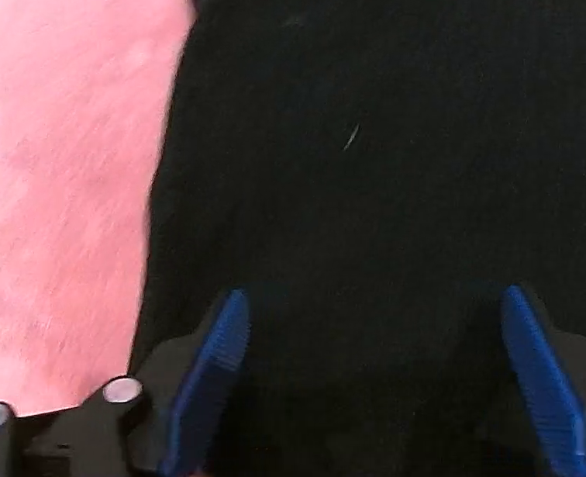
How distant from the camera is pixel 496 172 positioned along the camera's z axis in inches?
5.57

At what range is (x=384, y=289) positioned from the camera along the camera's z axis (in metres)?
0.141

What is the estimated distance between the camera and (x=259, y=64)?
15.8 cm

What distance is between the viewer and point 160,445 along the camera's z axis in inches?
2.83

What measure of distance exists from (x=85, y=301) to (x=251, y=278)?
81 millimetres

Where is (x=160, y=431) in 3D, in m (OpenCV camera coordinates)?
(-0.023, 0.033, 0.075)

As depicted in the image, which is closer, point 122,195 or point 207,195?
point 207,195

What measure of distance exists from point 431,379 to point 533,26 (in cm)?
12.8

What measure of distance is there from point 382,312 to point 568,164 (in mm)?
79

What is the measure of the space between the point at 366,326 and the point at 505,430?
0.056 meters

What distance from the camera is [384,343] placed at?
0.137 m

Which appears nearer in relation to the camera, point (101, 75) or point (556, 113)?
point (556, 113)

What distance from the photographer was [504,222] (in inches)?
5.51

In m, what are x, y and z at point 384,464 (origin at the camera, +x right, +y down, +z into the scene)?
(0.026, 0.074, 0.141)

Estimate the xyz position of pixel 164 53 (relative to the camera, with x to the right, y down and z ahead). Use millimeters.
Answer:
(-57, -76, 187)

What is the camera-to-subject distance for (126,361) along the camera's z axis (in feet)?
0.574

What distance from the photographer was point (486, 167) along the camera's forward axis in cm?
14.2

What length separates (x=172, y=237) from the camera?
0.153 m

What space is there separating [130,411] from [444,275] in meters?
0.099

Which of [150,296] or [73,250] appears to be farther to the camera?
[73,250]
